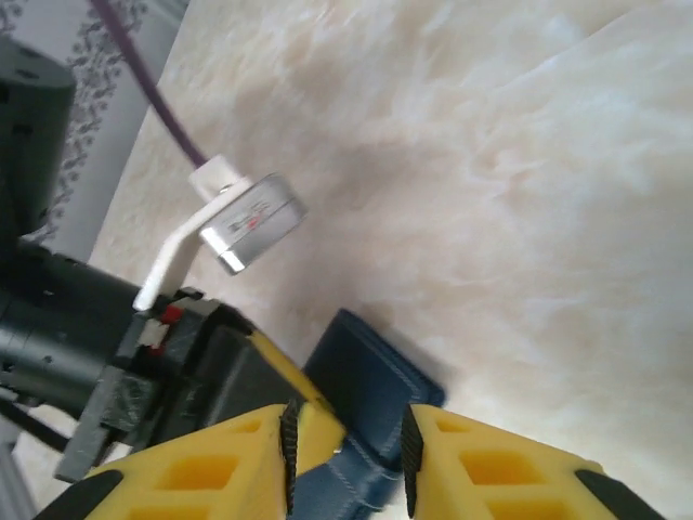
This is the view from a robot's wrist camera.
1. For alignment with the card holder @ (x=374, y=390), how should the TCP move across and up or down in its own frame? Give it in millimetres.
right 13 millimetres / down 73 millimetres
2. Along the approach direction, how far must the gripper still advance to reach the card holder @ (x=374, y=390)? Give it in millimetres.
92 millimetres
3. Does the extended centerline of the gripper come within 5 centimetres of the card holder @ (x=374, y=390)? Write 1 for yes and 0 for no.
0
